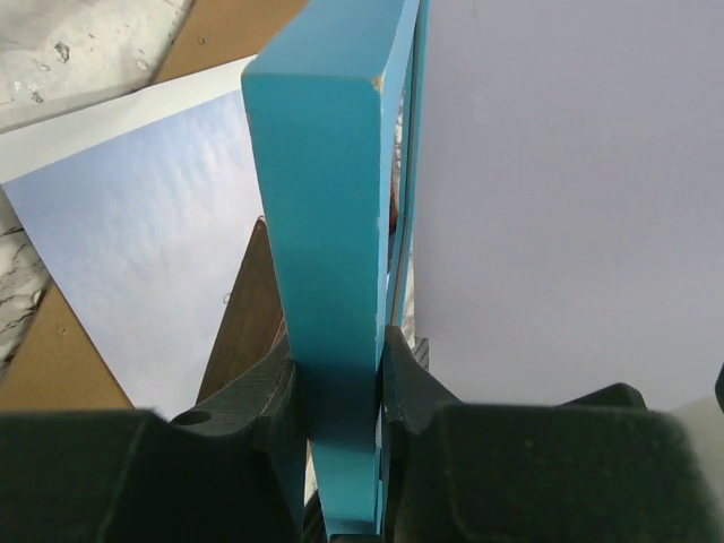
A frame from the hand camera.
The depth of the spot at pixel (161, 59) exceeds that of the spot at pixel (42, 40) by 5.3 centimeters.
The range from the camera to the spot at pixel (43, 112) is 19.3 centimeters.
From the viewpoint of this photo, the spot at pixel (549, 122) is 56.2 centimeters away.
